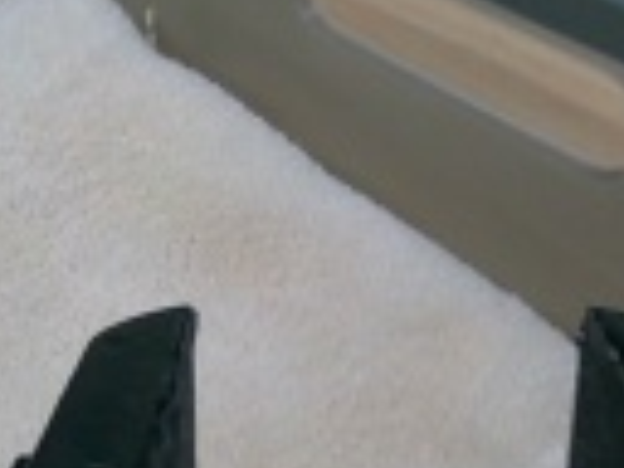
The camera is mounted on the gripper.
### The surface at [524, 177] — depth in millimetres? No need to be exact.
215 mm

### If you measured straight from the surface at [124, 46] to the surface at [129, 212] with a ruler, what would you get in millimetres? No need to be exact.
37 mm

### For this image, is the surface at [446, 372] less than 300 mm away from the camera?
yes

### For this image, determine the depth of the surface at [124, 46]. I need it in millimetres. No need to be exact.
202 mm

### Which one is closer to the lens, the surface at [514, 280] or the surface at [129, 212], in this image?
the surface at [129, 212]

